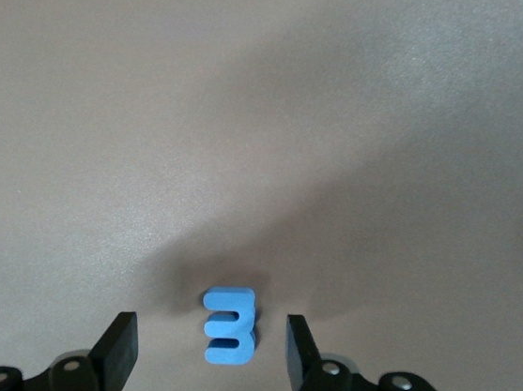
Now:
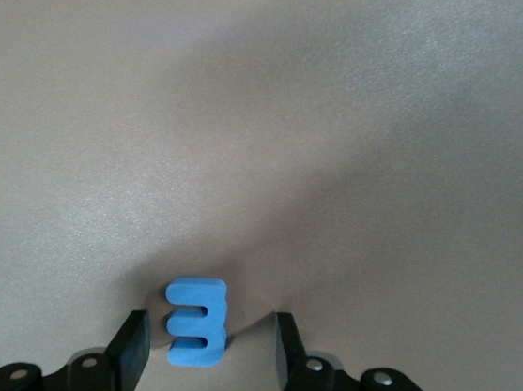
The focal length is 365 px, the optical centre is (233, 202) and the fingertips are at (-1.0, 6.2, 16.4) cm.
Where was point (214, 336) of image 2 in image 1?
[244, 337]
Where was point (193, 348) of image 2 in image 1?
[227, 348]
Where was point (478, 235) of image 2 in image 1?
[475, 246]
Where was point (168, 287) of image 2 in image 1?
[205, 295]
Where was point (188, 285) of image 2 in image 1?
[222, 293]
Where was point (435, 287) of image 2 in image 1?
[439, 293]
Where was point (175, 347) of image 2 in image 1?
[211, 347]
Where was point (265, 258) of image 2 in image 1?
[287, 268]
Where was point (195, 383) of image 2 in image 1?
[229, 380]
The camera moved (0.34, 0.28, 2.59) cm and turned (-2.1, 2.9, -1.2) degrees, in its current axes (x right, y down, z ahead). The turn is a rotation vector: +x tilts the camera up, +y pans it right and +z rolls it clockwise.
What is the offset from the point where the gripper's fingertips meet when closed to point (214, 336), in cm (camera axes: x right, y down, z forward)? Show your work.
Match in image 1: (244, 337)
Lens distortion: small
With the camera's turn undone = (244, 337) rotated by (2.1, -2.9, 1.2) degrees = (223, 322)
Parallax in y = 322 − 336 = -14 px
Pixels from centre = 322 − 202 = 120 px
Depth = (focal length × move down − pixels from centre × move ahead) ÷ parallax = (365 × 0.28 − 120 × 2.59) ÷ (-14) = (102.2 − 310.8) ÷ (-14) = -208.6 ÷ (-14) = 14.9 cm
Right of the camera = (x − centre x) × depth ÷ focal length = (214 − 233) × 14.9 ÷ 365 = -0.8 cm
Down from the camera = (y − centre y) × depth ÷ focal length = (336 − 202) × 14.9 ÷ 365 = 5.5 cm
Offset = (right, down, depth) − fingertips = (-0.8, 5.5, 14.9) − (-1.0, 6.2, 16.4) = (0.2, -0.7, -1.5) cm
Between the fingers? yes
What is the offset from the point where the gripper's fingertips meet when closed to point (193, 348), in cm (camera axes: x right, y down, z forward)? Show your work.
Match in image 1: (227, 348)
Lens distortion: small
With the camera's turn undone = (227, 348) rotated by (2.1, -2.9, 1.2) degrees = (206, 333)
Parallax in y = 333 − 348 = -15 px
Pixels from centre = 333 − 202 = 131 px
Depth = (focal length × move down − pixels from centre × move ahead) ÷ parallax = (365 × 0.28 − 131 × 2.59) ÷ (-15) = (102.2 − 339.29) ÷ (-15) = -237.09 ÷ (-15) = 15.8 cm
Right of the camera = (x − centre x) × depth ÷ focal length = (193 − 233) × 15.8 ÷ 365 = -1.7 cm
Down from the camera = (y − centre y) × depth ÷ focal length = (348 − 202) × 15.8 ÷ 365 = 6.3 cm
Offset = (right, down, depth) − fingertips = (-1.7, 6.3, 15.8) − (-1.0, 6.2, 16.4) = (-0.7, 0.1, -0.6) cm
Between the fingers? yes
